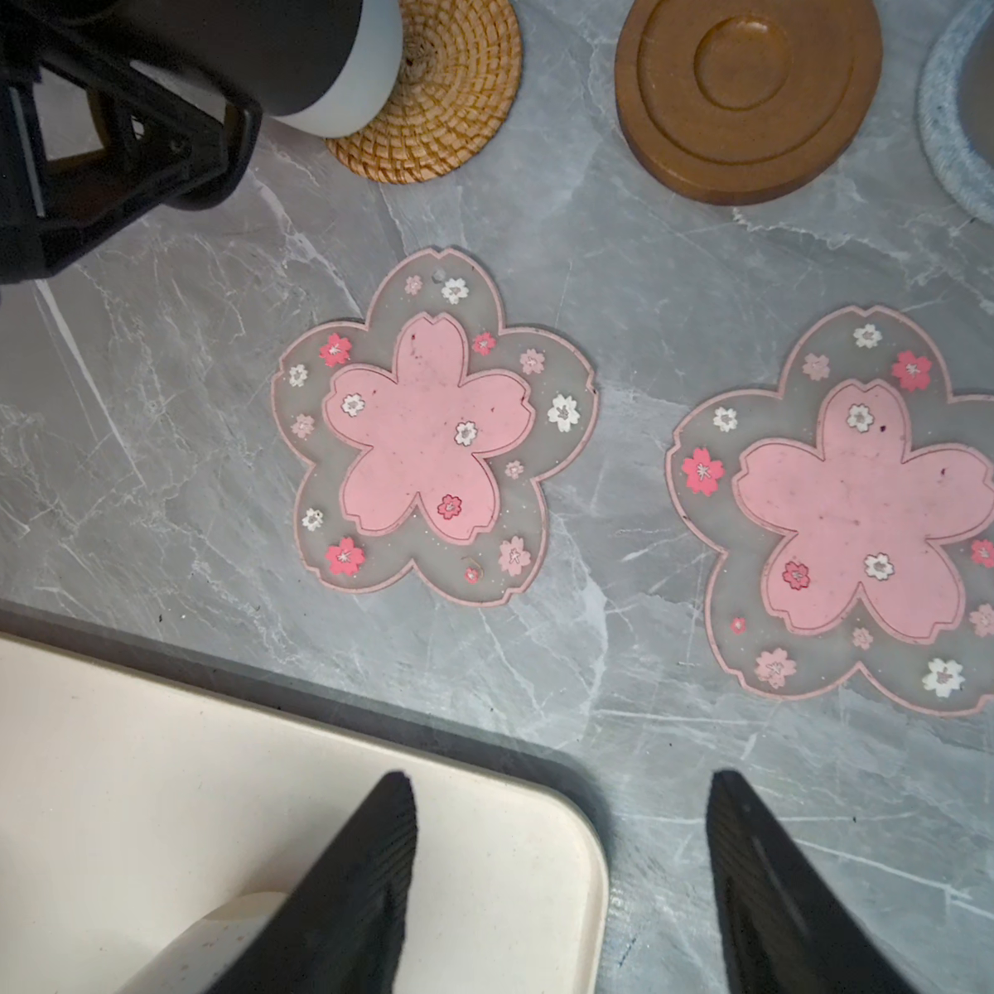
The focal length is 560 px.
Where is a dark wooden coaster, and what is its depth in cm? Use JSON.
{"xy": [747, 94], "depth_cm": 24.0}
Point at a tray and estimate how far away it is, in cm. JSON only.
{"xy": [0, 731], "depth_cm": 27.7}
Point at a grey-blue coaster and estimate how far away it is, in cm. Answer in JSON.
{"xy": [990, 197], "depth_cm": 22.3}
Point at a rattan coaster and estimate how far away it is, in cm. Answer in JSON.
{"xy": [455, 104], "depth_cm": 26.0}
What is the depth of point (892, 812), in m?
0.219
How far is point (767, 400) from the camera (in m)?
0.235
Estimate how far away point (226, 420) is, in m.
0.273
